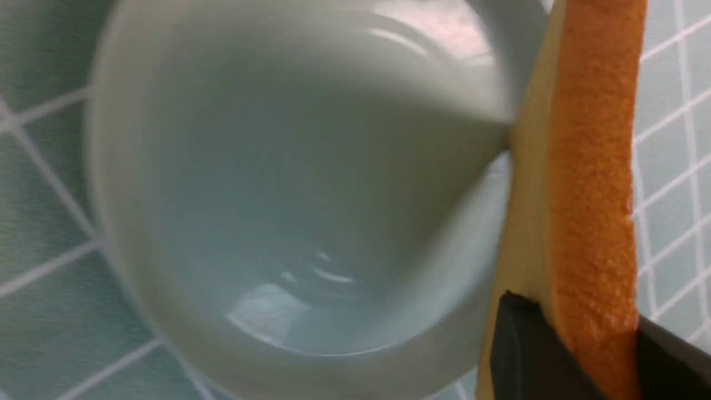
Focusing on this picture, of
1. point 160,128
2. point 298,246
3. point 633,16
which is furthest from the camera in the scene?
point 298,246

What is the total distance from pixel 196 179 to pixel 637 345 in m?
0.12

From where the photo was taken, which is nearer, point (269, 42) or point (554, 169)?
point (554, 169)

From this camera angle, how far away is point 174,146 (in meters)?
0.15

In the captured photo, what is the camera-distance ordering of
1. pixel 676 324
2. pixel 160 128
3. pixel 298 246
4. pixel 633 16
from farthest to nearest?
pixel 676 324
pixel 298 246
pixel 160 128
pixel 633 16

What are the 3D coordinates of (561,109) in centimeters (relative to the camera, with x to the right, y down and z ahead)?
(3.7, -1.8, 9.3)

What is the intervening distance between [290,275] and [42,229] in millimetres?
77

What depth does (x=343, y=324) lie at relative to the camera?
0.19m

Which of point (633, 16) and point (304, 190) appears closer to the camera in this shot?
point (633, 16)

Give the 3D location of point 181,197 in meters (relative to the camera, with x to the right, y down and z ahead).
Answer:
(-0.055, -0.003, 0.155)

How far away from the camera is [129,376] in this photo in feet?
0.57

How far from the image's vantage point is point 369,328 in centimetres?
19.8

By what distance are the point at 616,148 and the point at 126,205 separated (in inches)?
5.23

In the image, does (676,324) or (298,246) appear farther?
(676,324)

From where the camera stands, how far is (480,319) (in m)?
0.21

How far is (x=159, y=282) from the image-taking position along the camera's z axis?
0.528 feet

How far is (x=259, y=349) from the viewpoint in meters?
0.18

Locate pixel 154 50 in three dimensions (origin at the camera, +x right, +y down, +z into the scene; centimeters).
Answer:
(-5.7, -4.4, 14.1)

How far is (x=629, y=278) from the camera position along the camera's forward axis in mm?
90

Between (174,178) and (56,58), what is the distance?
4.5 centimetres

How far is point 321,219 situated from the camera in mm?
177

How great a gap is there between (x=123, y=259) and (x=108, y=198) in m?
0.02

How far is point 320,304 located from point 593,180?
4.70 inches
